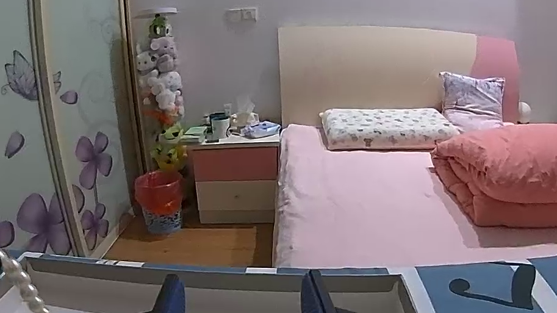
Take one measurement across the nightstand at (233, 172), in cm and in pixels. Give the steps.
Actual size ≈ 47.2 cm
Opposite edges: (233, 134), (235, 222)
Apparent size = √((235 − 233)² + (222 − 134)²) = 88 px
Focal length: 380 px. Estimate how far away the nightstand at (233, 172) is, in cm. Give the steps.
Distance = focal length × actual size / apparent size = 380 × 47.2 / 88 = 203.8 cm
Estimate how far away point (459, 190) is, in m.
1.127
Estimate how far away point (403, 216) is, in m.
1.062
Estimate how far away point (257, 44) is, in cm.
203.6
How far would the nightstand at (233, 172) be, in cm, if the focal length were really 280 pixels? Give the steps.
Distance = focal length × actual size / apparent size = 280 × 47.2 / 88 = 150.2 cm
